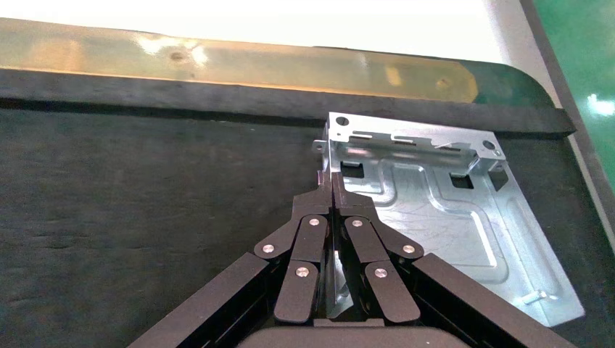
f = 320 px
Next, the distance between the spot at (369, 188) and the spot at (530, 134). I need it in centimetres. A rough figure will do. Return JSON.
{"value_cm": 14}

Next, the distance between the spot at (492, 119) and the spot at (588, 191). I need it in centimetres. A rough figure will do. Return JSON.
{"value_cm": 8}

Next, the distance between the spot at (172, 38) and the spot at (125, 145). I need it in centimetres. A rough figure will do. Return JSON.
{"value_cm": 9}

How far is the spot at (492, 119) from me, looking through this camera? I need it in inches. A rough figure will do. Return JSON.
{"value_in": 9}

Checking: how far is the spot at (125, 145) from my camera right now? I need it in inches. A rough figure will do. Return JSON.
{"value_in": 7}

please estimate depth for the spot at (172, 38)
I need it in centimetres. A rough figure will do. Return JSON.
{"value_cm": 21}

